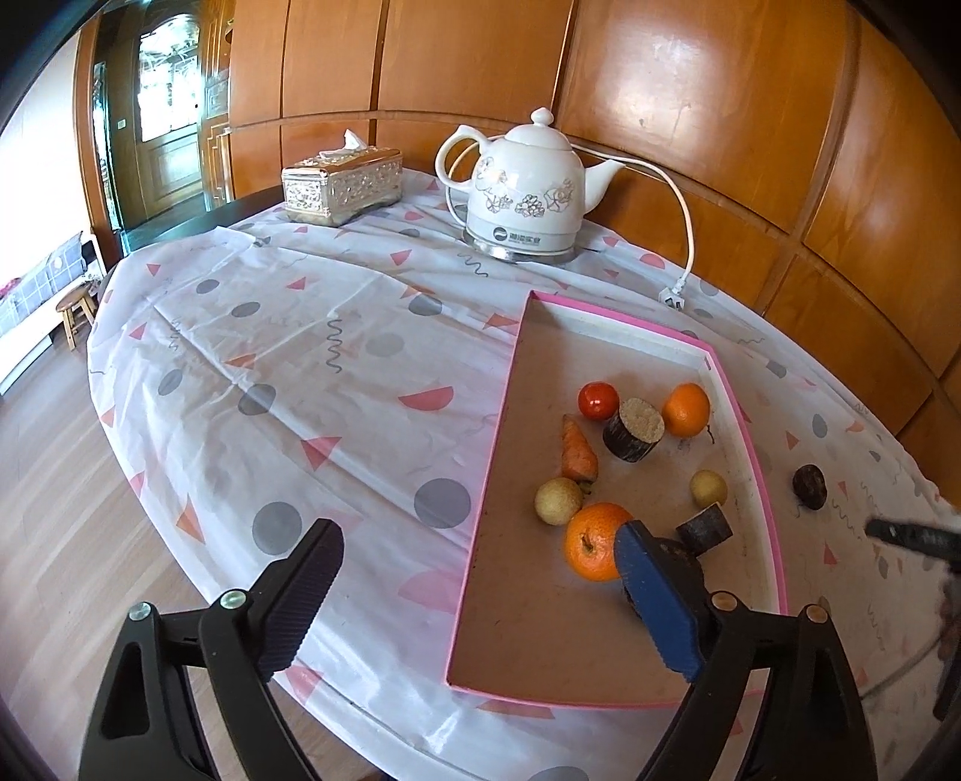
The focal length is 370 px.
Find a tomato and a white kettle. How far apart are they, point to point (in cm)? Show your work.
Tomato: pixel (598, 401), depth ≈ 23.1 cm
White kettle: pixel (523, 199), depth ≈ 35.5 cm
Offset in the image plane ≈ 23.3 cm
Depth offset = 35.5 - 23.1 = 12.4 cm
Distance = √(offset in the image plane² + depth offset²) = √(23.3² + 12.4²) = 26.4 cm
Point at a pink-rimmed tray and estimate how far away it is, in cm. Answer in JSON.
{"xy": [641, 491], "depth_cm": 21.3}
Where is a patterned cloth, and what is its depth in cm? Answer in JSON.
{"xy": [271, 361], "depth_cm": 25.2}
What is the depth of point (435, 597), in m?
0.161
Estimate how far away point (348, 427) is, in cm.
22.1
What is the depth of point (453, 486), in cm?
20.3
